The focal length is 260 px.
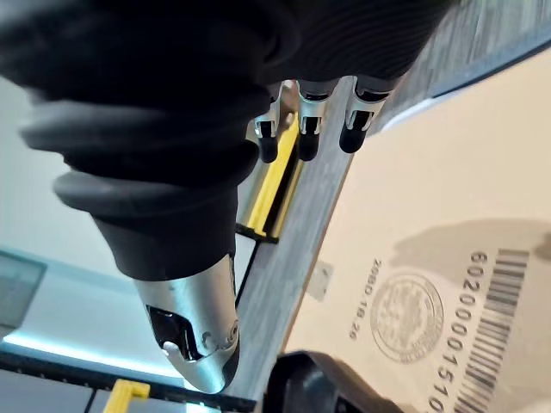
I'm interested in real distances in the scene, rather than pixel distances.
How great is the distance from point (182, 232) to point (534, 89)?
0.754 ft

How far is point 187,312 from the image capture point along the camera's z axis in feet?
0.213

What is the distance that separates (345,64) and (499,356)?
156 mm

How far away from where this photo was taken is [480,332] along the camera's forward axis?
0.139 m

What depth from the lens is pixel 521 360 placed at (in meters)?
0.120

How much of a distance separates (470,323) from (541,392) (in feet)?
0.134

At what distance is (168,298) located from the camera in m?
0.062

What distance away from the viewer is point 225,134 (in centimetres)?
4.9

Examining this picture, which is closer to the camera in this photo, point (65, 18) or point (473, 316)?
point (65, 18)

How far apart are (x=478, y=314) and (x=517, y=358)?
2.6 centimetres

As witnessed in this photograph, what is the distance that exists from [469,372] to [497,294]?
0.144 feet

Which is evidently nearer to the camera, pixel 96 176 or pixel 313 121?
pixel 96 176

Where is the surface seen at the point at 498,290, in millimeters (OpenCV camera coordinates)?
(122, 39, 138)

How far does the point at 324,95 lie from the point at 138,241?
0.372ft

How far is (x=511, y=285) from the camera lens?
13.4 centimetres

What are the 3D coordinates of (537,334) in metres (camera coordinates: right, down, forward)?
(0.125, 0.055, 0.118)

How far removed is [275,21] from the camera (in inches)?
1.88

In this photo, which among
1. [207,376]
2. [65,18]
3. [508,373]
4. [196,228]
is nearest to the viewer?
[65,18]

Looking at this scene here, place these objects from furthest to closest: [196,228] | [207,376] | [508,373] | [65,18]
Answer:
[508,373]
[207,376]
[196,228]
[65,18]

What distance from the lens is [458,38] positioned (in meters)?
0.925

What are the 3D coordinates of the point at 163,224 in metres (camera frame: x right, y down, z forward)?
(-0.021, 0.001, 0.052)

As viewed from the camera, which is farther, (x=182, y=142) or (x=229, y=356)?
(x=229, y=356)

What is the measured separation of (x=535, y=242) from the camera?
0.130 m
